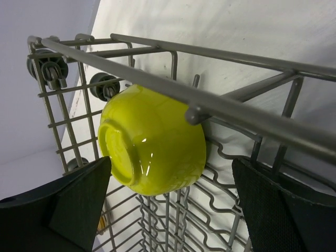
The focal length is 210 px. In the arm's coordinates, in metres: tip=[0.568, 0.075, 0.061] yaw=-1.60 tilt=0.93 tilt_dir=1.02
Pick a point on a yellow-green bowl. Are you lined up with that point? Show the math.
Yellow-green bowl: at (152, 142)
Spot straight below the gripper: (170, 154)
Error right in the picture ≈ -0.004 m
Error up in the picture ≈ 0.011 m
Picture right, in the arm's axes = (cos(yaw), sin(yaw)) = (cos(-1.60), sin(-1.60)) = (-0.029, -1.000)
Picture up, in the arm's axes = (-sin(yaw), cos(yaw)) = (1.000, -0.029)
Move = error right × picture right + error up × picture up = -0.004 × (-0.029, -1.000) + 0.011 × (1.000, -0.029) = (0.011, 0.004) m
Target = tip + move = (0.568, 0.075) + (0.011, 0.004) = (0.579, 0.079) m
Distance to move = √(0.011² + 0.004²) = 0.012 m
Lined up (within 0.02 m)? 0.012 < 0.02, so yes
